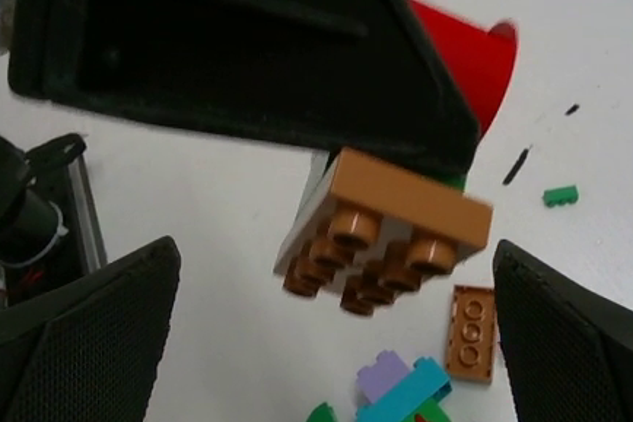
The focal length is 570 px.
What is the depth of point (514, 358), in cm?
12.9
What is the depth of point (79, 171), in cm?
54.8
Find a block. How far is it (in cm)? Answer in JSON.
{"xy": [471, 327], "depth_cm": 39.4}
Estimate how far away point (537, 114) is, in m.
0.484
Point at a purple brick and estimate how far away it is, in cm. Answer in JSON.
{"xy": [378, 377], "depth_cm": 36.6}
